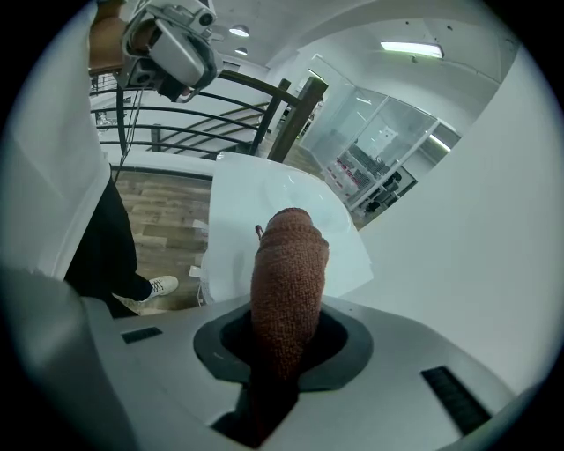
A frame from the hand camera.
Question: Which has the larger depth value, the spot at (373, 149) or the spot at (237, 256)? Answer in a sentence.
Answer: Measured from the camera, the farther of the spot at (373, 149) and the spot at (237, 256) is the spot at (373, 149).

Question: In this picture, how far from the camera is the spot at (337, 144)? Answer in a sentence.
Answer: The image puts the spot at (337, 144) at a depth of 2.89 m.

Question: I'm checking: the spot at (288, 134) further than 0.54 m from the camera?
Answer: yep

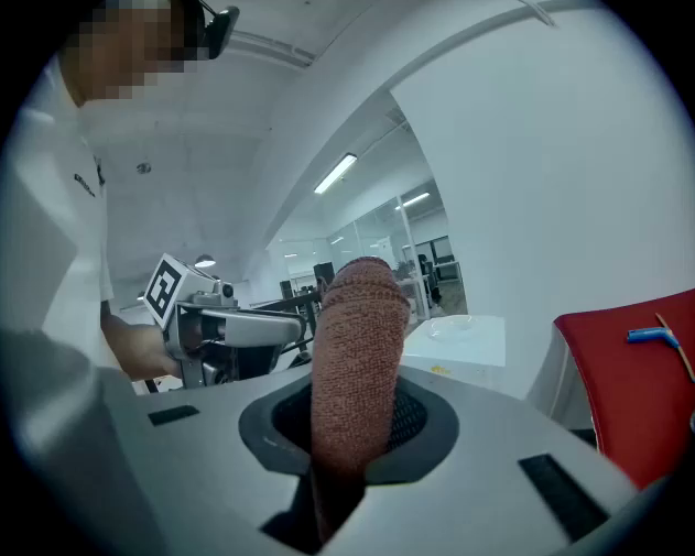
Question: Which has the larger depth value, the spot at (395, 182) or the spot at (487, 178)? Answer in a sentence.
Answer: Measured from the camera, the farther of the spot at (395, 182) and the spot at (487, 178) is the spot at (395, 182).

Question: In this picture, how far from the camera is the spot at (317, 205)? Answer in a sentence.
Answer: The image puts the spot at (317, 205) at a depth of 4.23 m.

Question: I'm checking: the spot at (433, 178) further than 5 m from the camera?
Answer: nope

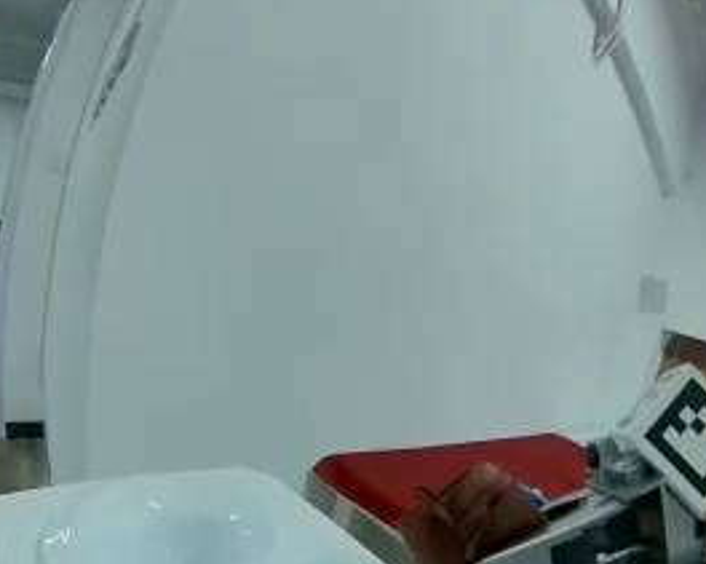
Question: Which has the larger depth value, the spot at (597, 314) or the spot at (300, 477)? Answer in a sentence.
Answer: Measured from the camera, the farther of the spot at (597, 314) and the spot at (300, 477) is the spot at (597, 314).

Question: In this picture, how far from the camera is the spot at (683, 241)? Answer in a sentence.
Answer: The image puts the spot at (683, 241) at a depth of 1.95 m.

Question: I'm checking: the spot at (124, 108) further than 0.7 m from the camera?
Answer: nope

